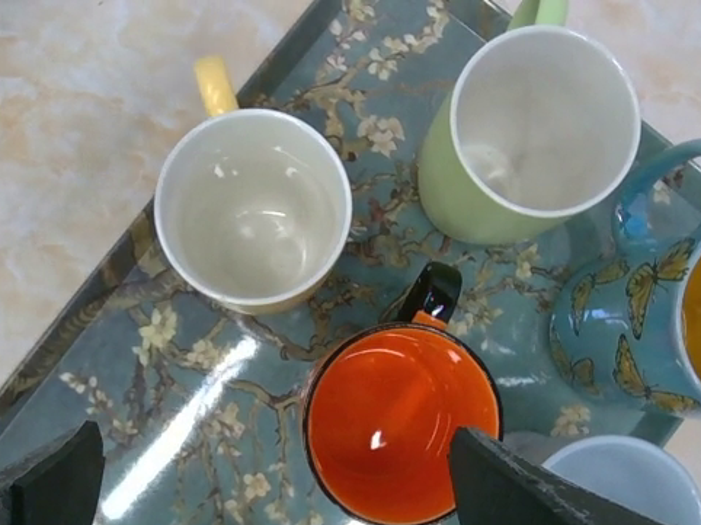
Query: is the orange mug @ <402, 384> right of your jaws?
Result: yes
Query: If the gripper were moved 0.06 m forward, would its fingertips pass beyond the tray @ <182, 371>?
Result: no
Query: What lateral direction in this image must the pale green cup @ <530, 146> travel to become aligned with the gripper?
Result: left
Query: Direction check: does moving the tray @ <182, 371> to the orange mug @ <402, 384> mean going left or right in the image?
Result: right
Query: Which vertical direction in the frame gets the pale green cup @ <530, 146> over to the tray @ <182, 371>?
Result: down
